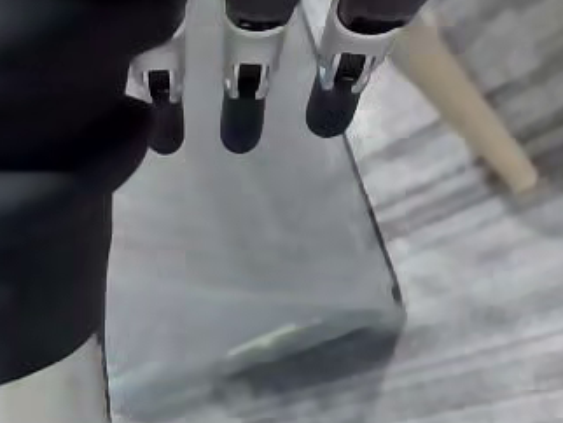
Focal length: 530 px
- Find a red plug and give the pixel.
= Not in this picture
- Distance, the spot at 90,194 to the chair leg @ 467,116 (mm)? No need to be exact. Digits only.
= 438
- Ranking the spot at 9,294 and the spot at 336,264 by distance from the camera, which comes out farther?
= spot at 336,264
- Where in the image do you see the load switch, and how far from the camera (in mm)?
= No load switch in view
- How far back from the lens is the spot at 352,422 (mm)? No need to be exact. Digits only.
= 633
